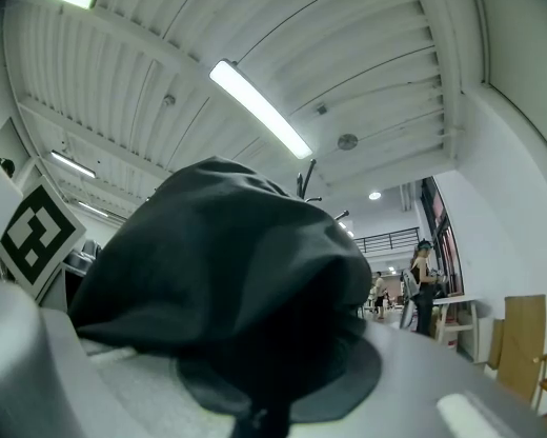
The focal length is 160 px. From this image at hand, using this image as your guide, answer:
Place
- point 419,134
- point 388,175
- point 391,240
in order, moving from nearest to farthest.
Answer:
1. point 419,134
2. point 388,175
3. point 391,240

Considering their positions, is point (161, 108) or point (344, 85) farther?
point (161, 108)

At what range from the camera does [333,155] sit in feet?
6.402

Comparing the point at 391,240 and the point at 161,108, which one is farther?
the point at 391,240

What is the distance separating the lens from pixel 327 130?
162.7 cm

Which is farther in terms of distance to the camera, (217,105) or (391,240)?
(391,240)

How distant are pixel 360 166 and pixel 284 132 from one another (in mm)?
1327

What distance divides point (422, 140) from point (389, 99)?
0.779m

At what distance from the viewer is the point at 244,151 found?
2.063 metres

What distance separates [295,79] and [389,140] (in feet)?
4.324

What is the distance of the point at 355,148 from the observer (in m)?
1.800

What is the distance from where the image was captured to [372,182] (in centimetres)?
208.8

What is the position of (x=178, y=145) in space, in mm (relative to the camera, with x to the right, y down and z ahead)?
(-1375, -1053, 2013)

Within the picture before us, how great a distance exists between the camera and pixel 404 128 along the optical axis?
1365mm

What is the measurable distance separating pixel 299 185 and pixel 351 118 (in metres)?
1.372

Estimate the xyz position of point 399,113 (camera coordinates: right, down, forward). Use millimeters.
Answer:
(1313, -1143, 1225)

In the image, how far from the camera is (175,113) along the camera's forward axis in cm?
153.8

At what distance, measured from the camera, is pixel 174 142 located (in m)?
1.958

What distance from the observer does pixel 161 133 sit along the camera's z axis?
1.795 metres

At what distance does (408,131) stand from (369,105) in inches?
24.53

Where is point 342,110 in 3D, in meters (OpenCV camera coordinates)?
(0.696, -1.135, 1.379)

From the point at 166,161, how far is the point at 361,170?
307.3cm

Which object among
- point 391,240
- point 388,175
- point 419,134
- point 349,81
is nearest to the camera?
point 349,81
